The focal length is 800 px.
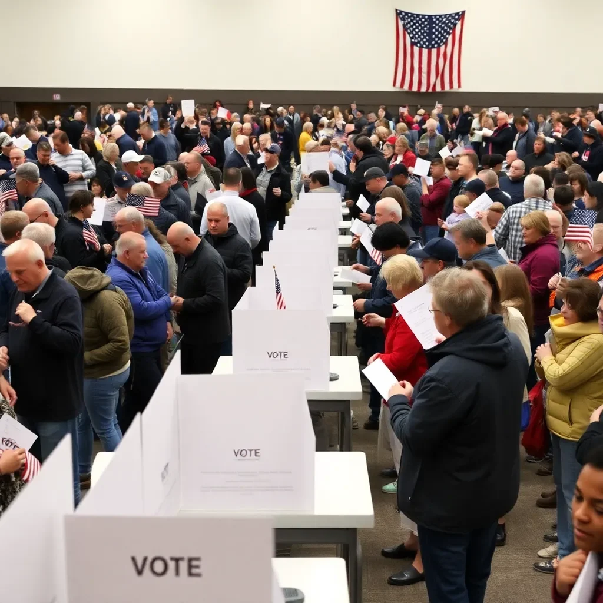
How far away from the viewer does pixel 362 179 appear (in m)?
9.55

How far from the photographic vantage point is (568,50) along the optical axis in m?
24.0

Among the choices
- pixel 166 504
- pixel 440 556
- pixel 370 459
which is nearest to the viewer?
pixel 166 504

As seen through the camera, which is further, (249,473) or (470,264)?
(470,264)

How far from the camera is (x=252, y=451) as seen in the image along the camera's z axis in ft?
8.63

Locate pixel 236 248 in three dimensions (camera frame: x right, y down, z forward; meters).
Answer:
(-0.52, -0.42, 6.36)

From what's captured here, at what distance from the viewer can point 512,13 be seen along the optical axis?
77.7ft

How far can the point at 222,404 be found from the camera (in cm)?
258

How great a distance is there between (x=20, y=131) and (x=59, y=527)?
11748 millimetres

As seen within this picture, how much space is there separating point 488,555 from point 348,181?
770 centimetres

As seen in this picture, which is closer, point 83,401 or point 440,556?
point 440,556

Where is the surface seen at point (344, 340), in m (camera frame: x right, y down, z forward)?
(0.34, 0.31, 6.35)

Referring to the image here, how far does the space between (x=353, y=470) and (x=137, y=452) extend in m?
1.28

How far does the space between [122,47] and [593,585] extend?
24.5m

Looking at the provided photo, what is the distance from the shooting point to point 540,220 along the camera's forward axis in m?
5.81

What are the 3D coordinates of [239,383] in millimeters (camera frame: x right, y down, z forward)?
(-195, 259, 2547)

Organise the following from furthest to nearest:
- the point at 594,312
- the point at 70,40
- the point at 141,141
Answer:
the point at 70,40
the point at 141,141
the point at 594,312

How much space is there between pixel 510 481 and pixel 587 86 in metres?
23.7

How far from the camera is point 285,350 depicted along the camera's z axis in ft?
12.8

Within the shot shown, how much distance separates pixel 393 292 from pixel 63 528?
294 centimetres

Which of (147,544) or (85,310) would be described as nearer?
(147,544)

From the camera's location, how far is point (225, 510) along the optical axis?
2.73 metres

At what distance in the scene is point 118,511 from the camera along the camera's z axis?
1971 millimetres
